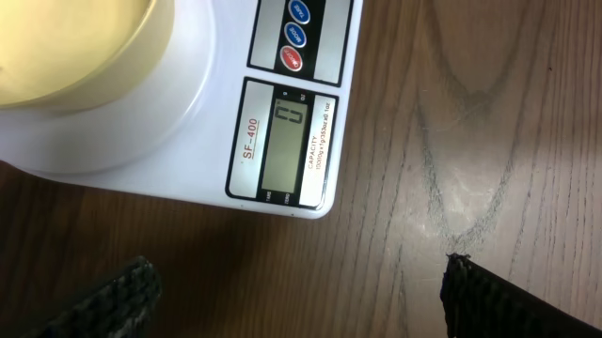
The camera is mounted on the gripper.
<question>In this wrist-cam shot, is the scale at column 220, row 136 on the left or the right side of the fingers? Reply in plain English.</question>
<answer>The side of the gripper that the scale is on is the left.</answer>
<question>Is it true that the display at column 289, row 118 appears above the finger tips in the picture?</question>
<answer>Yes.</answer>
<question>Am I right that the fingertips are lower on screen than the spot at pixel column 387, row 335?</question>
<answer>No.</answer>
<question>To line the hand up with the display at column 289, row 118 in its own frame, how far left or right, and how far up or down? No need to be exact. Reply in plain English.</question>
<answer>Aligning the claw with the display at column 289, row 118 in the gripper's frame takes 1 cm to the left and 2 cm up.</answer>
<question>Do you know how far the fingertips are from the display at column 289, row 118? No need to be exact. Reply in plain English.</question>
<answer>Distance from the fingertips to the display: 10 cm.</answer>
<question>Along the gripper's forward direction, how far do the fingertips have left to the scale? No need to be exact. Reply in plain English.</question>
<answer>Along where the gripper points, the separation between its tips and the scale is 9 cm.</answer>
